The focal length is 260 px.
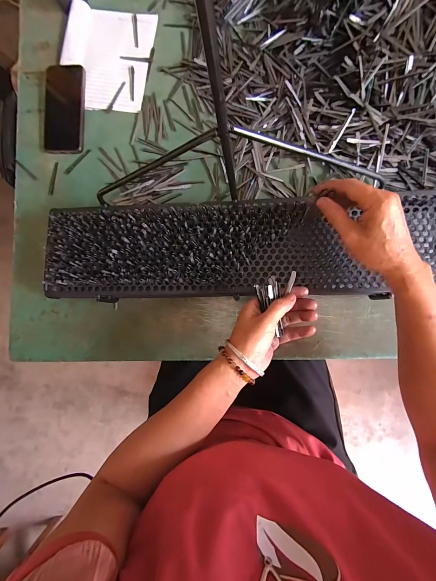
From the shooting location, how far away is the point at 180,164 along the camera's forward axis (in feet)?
1.549

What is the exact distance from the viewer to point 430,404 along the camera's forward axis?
0.941 feet

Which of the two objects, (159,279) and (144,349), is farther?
(144,349)

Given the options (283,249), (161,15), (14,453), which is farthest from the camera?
(14,453)

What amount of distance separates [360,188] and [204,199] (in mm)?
268

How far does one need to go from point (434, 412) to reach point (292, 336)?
0.558 feet

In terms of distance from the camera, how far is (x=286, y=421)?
0.413 m

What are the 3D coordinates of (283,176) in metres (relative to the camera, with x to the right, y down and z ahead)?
(0.115, -0.201, 0.450)

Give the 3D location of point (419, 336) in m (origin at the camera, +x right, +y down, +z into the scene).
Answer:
(0.221, 0.050, 0.281)

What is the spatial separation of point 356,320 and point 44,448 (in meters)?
1.366

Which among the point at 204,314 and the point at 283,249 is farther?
the point at 204,314

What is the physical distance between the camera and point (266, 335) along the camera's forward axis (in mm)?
303

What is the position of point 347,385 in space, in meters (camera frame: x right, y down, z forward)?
(0.496, 0.359, 0.985)

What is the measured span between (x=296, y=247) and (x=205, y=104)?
0.329 meters

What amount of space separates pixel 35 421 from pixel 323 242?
1.417m

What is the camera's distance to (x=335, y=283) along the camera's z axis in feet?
1.223

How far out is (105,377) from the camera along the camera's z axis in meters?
1.138

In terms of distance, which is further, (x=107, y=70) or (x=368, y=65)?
(x=107, y=70)

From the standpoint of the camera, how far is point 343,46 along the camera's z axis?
0.416m

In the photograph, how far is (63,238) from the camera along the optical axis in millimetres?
408

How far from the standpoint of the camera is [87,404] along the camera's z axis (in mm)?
1138

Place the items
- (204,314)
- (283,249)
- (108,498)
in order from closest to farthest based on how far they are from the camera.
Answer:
(108,498)
(283,249)
(204,314)

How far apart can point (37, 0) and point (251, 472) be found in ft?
3.064
